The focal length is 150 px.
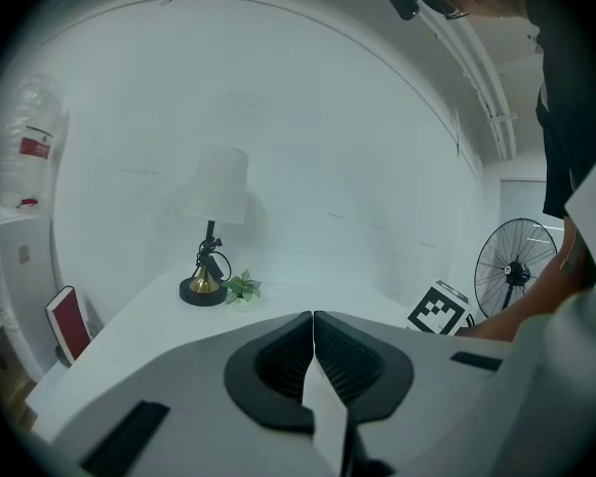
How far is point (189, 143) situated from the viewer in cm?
40.3

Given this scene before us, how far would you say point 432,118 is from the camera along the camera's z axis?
77.1cm

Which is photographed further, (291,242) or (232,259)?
(291,242)

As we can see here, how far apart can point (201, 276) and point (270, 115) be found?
0.564 metres

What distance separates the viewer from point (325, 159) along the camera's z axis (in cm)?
56.0

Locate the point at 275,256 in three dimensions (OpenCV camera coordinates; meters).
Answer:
(-0.082, 0.067, 0.554)

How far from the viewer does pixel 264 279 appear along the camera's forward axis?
552mm

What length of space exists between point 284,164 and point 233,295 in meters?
0.443

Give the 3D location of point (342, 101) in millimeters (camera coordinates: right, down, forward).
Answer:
(187, -616, 539)

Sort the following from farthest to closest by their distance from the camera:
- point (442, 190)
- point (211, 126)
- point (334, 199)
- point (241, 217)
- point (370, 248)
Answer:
point (442, 190)
point (370, 248)
point (334, 199)
point (211, 126)
point (241, 217)

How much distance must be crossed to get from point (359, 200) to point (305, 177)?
0.867ft

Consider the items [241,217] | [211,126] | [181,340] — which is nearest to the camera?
[181,340]

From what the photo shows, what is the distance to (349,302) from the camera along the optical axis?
1.725 feet

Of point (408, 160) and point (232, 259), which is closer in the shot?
point (232, 259)

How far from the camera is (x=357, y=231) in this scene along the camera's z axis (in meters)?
0.652

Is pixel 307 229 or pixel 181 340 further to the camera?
pixel 307 229

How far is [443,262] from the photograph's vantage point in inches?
37.91

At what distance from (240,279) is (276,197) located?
0.300m

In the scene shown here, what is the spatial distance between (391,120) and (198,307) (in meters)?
1.145

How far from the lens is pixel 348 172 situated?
0.600 meters

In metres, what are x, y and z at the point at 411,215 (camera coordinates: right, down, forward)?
(0.659, -0.133, 0.764)

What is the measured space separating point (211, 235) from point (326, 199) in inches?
16.57

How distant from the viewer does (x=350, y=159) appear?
59.4cm
